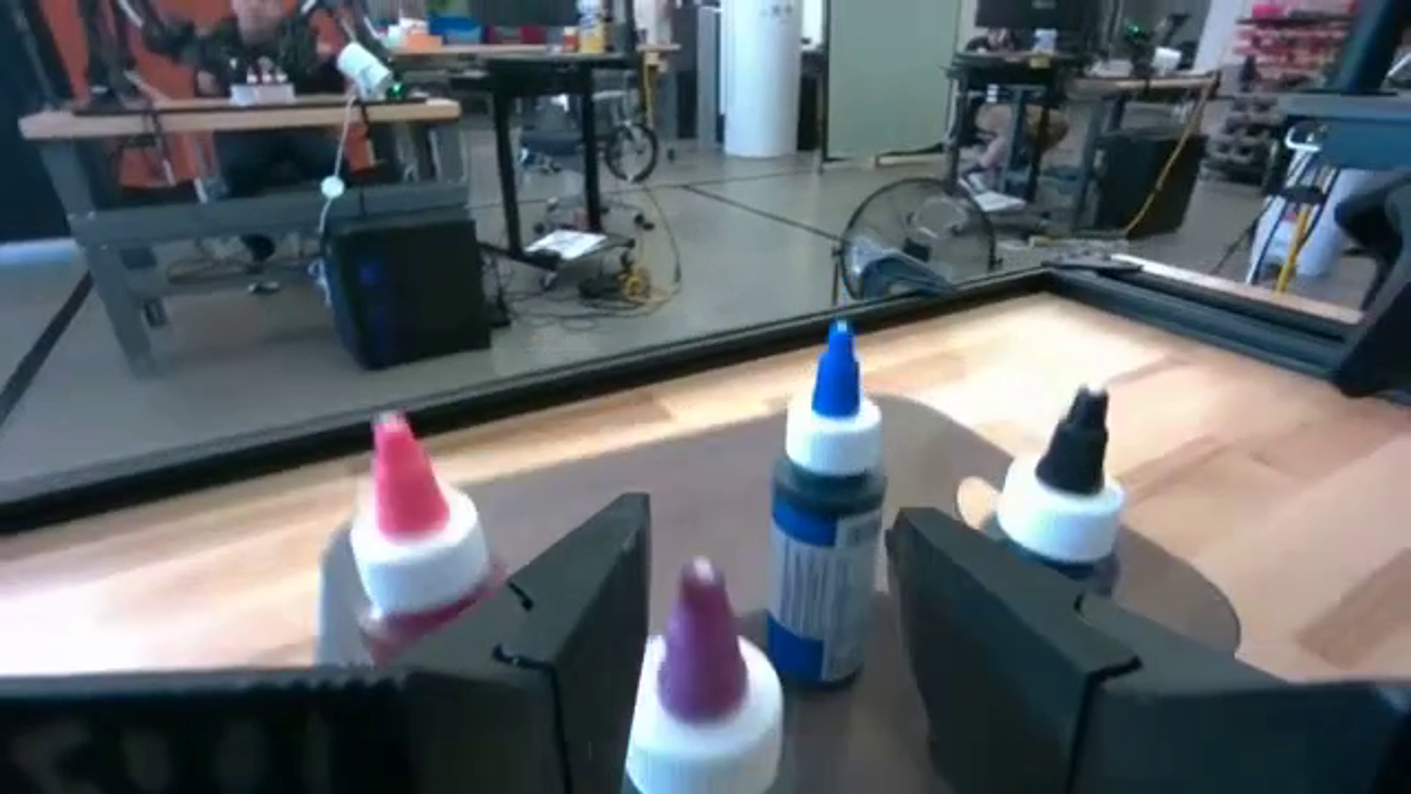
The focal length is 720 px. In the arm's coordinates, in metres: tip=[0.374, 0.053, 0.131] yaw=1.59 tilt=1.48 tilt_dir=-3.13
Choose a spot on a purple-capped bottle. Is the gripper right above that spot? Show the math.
Purple-capped bottle: pixel (702, 662)
Spot straight below the gripper: below the picture
Offset right in the picture ≈ -0.008 m
Offset up in the picture ≈ 0.020 m
Picture right, in the arm's axes = (cos(yaw), sin(yaw)) = (cos(1.59), sin(1.59)) = (-0.019, 1.000)
Picture up, in the arm's axes = (-sin(yaw), cos(yaw)) = (-1.000, -0.019)
Move = offset right · picture right + offset up · picture up = -0.008 · (-0.019, 1.000) + 0.020 · (-1.000, -0.019) = (-0.020, -0.008) m
New position = tip + move = (0.374, 0.053) + (-0.020, -0.008) = (0.354, 0.045) m
Length of the move = √((-0.020)² + (-0.008)²) = 0.022 m
Lined up (within 0.02 m)? 0.022 ≥ 0.02, so no
